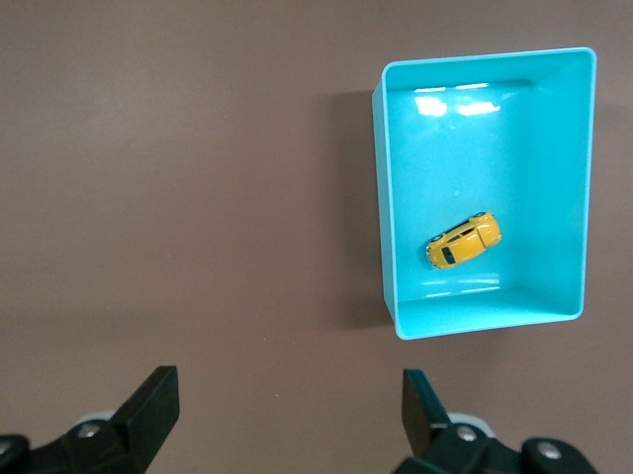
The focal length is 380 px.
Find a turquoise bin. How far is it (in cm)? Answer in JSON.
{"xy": [480, 133], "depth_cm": 52.3}
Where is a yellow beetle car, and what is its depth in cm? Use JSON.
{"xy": [462, 242], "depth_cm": 51.4}
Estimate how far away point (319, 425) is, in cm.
59.6
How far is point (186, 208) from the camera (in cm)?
51.8
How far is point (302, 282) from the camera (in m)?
0.549
